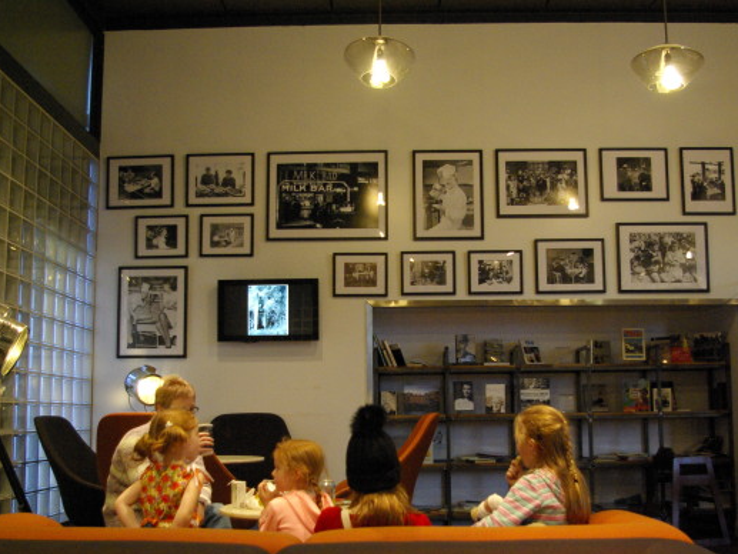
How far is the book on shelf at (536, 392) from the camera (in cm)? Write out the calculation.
Edges: (518, 392), (550, 392)
True size: about 28.4 cm
Apparent size = 550 - 518 = 32 px
Focal length: about 700 px
Distance = focal length * true size / apparent size = 700 * 28.4 / 32 = 621.2 cm
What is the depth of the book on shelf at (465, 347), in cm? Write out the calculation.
Edges: (465, 333), (465, 364)
True size: about 26.9 cm
Apparent size = 364 - 333 = 31 px
Distance = focal length * true size / apparent size = 700 * 26.9 / 31 = 607.4 cm
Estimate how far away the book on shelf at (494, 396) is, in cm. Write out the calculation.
Edges: (495, 383), (495, 413)
True size: about 26.7 cm
Apparent size = 413 - 383 = 30 px
Distance = focal length * true size / apparent size = 700 * 26.7 / 30 = 623.0 cm
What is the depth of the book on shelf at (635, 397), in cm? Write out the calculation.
Edges: (637, 378), (637, 412)
True size: about 30.1 cm
Apparent size = 412 - 378 = 34 px
Distance = focal length * true size / apparent size = 700 * 30.1 / 34 = 619.7 cm
